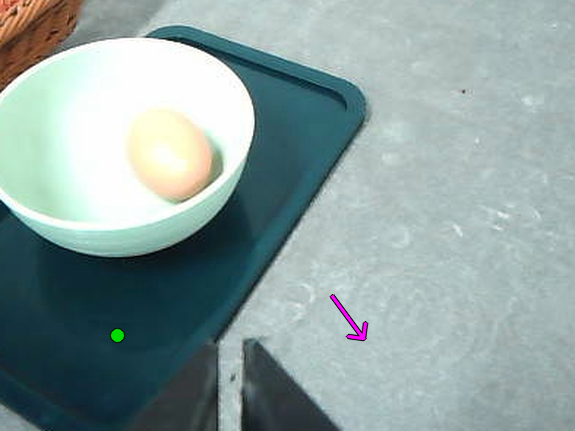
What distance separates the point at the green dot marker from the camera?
around 12.2 inches
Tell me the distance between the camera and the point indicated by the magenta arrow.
around 12.6 inches
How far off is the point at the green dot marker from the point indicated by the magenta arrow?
around 4.6 inches
